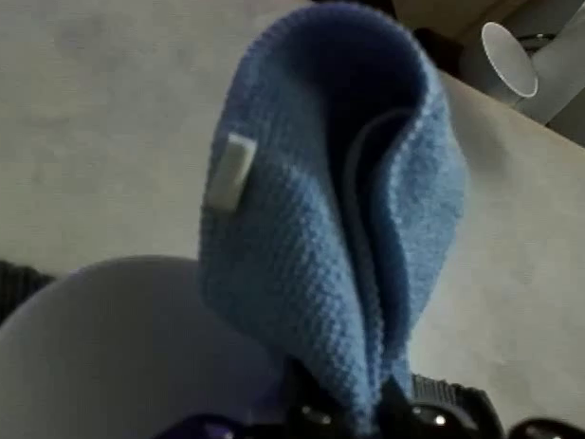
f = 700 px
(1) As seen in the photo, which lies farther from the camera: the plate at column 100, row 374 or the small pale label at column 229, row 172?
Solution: plate
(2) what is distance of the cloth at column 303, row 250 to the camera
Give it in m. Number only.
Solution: 0.131
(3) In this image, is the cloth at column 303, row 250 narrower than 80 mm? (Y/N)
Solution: Y
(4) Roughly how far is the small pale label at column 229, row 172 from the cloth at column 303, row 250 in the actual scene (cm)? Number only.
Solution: 2.1
